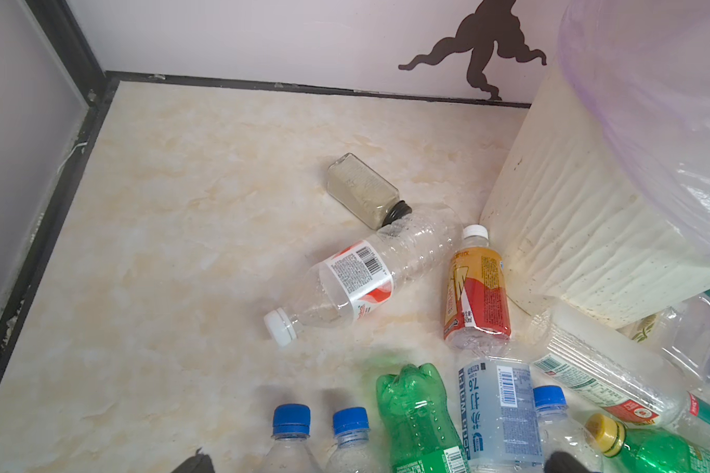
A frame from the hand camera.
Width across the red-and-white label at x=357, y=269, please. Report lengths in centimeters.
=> 4.5 cm
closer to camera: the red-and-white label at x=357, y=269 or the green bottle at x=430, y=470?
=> the green bottle
